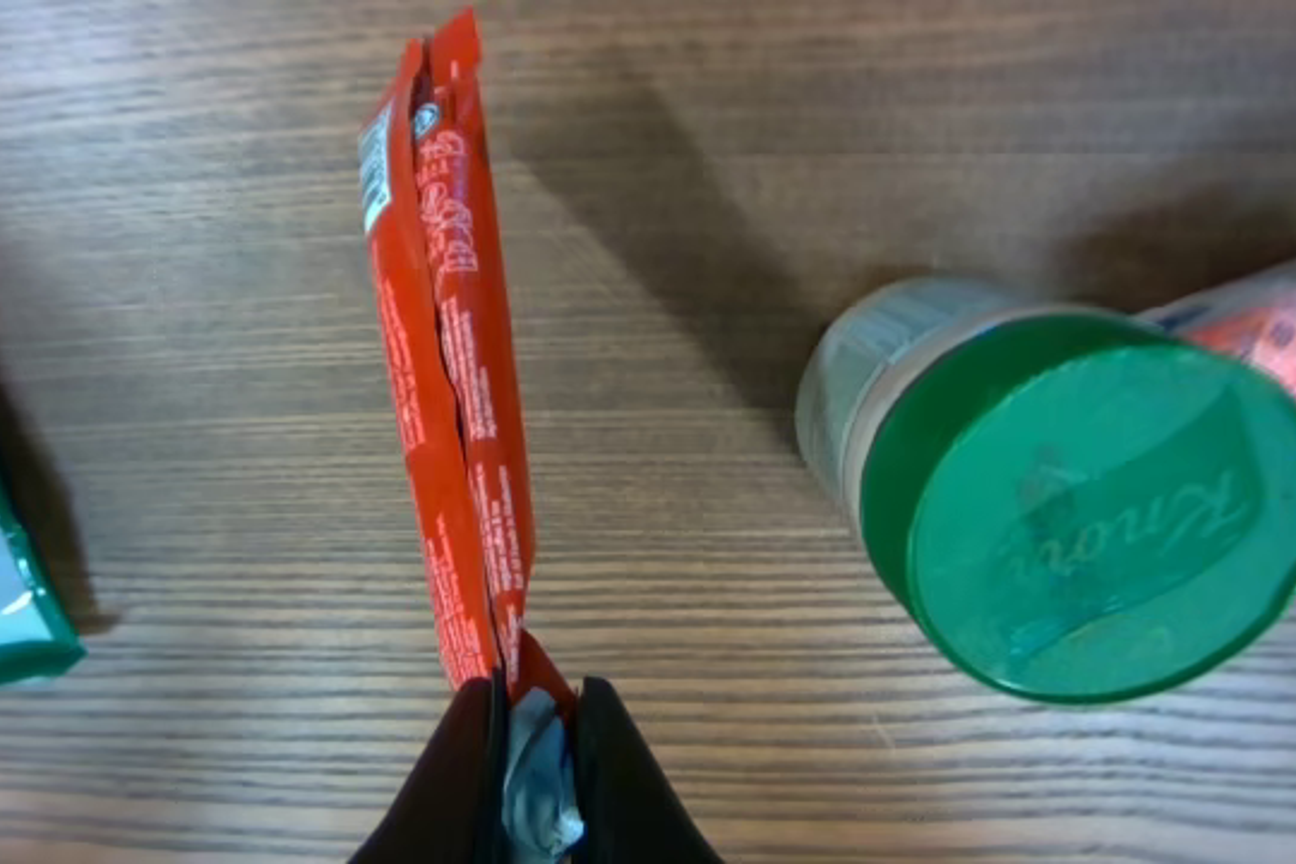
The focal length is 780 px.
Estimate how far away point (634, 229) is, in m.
0.20
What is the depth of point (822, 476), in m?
0.19
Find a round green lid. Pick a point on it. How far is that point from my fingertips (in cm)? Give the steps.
Where the fingertips would meet: pixel (540, 716), depth ≈ 9.5 cm
Round green lid: pixel (1090, 471), depth ≈ 12.3 cm
Forward = object depth − fingertip depth = 12.3 − 9.5 = 2.8 cm
Right of the fingertips ≈ 8.8 cm
Down from the fingertips ≈ -2.8 cm
Distance = √(forward² + right² + down²) = √(2.8² + 8.8² + (-2.8)²) = 9.6 cm
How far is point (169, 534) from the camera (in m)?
0.24
